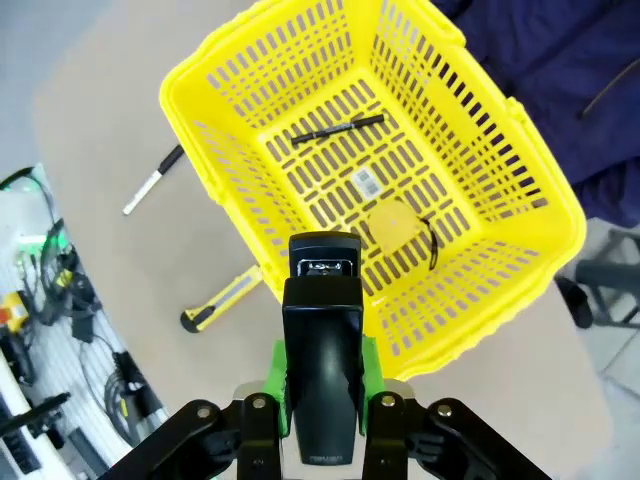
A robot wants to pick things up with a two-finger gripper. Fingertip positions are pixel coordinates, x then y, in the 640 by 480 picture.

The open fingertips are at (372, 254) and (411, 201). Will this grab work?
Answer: Yes

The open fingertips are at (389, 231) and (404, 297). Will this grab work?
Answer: No

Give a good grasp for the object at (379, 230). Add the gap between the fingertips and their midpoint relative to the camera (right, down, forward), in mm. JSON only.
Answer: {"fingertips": [[368, 241], [433, 217]], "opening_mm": 89, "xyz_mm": [103, -24, 454]}

